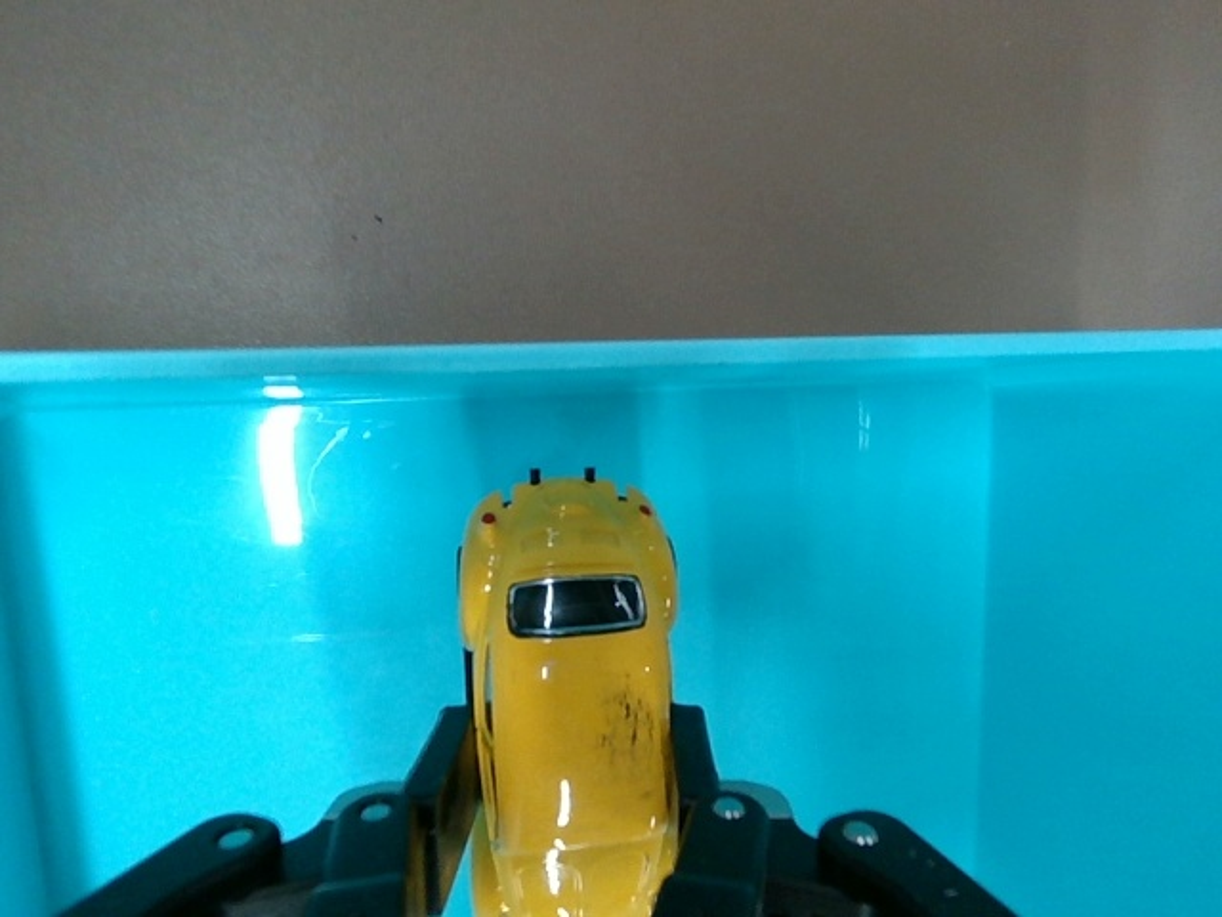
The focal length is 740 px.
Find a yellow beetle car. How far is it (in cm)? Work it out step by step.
Position in the image: (566, 564)
Endpoints: (472, 693), (671, 693)
Apparent size = 671 - 472 = 199 px
True size ≈ 3.9 cm
Depth = focal length · true size / apparent size = 740 · 3.9 / 199 = 14.5 cm
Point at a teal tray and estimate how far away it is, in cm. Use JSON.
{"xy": [948, 543], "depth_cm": 25.8}
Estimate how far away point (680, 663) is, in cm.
23.9
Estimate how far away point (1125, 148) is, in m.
0.256
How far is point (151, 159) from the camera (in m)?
0.188
